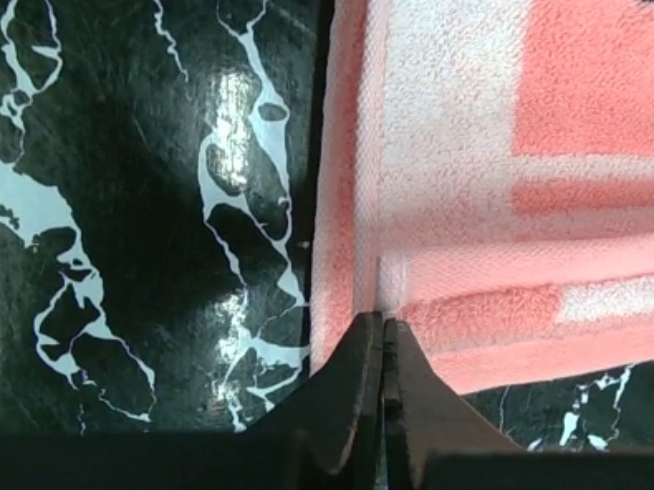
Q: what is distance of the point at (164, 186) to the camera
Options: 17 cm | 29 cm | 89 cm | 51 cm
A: 17 cm
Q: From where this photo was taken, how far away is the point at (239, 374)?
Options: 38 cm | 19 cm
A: 19 cm
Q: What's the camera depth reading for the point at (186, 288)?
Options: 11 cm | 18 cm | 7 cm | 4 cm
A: 18 cm
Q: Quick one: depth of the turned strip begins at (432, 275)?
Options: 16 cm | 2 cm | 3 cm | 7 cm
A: 16 cm
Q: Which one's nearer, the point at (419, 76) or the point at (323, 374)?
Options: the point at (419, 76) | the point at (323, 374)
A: the point at (323, 374)
